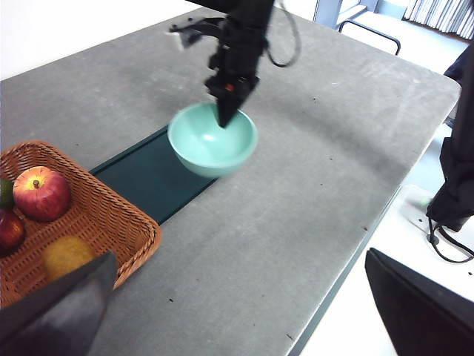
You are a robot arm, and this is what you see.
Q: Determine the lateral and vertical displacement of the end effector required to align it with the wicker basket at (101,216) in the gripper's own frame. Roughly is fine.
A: The gripper should go 21 cm left and 15 cm down.
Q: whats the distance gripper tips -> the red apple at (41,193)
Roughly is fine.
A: About 42 cm straight-line.
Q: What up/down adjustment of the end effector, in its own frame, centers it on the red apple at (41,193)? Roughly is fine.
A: In gripper coordinates, the vertical correction needed to align with the red apple at (41,193) is 11 cm down.
